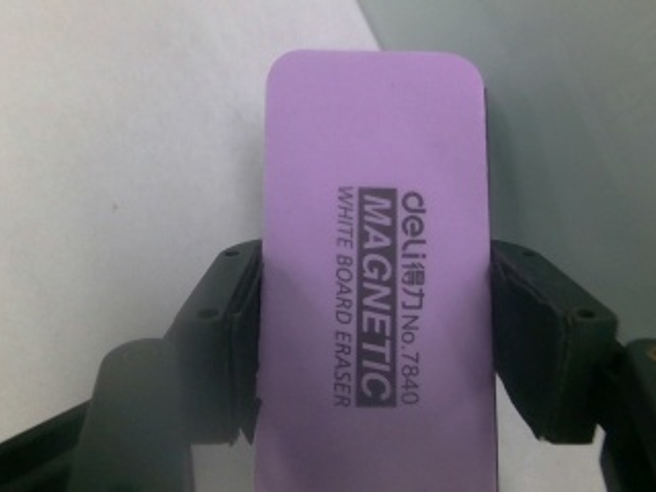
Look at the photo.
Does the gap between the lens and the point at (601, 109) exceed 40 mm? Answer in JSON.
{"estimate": true}

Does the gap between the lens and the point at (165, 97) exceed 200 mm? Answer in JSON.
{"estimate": false}

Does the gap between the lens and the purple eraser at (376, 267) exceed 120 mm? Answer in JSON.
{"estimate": false}

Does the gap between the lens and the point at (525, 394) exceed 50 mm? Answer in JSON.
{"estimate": true}

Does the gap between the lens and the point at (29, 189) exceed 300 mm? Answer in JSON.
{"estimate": false}

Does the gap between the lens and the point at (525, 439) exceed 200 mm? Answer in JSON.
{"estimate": false}

